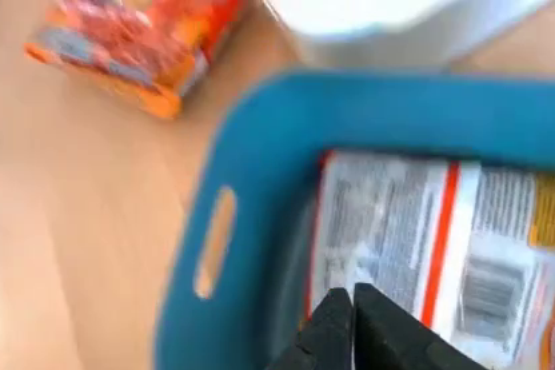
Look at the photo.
> Determine the physical width of the barcode located at (495, 279).
0.022 metres
> Next, the distance between the barcode located at (495, 279) and the red-orange Maruchan packet located at (139, 44).
(a) 0.233 metres
(b) 0.127 metres
(a)
> The barcode located at (495, 279): how long?
(a) 0.092 metres
(b) 0.031 metres
(c) 0.053 metres
(b)
> Report the depth value at the red-orange Maruchan packet located at (139, 44).
(a) 0.436 metres
(b) 0.255 metres
(b)
